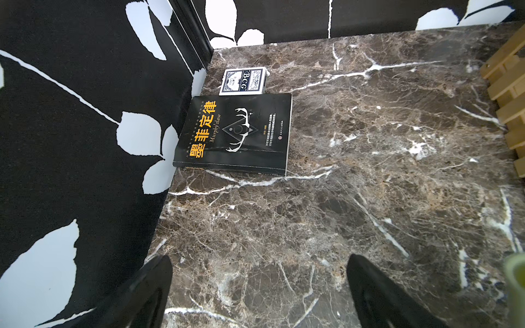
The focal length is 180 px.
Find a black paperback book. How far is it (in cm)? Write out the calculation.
Pixel: (236, 130)
Opposite edges: (229, 169), (235, 95)
Span in pixels = sqrt((235 - 229)^2 + (169 - 95)^2) = 74 px
Actual span: about 14.3 cm
Distance = focal length * actual span / span in pixels = 180 * 14.3 / 74 = 34.8 cm
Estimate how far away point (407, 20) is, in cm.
35.4
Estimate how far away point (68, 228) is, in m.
0.23
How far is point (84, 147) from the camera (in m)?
0.24
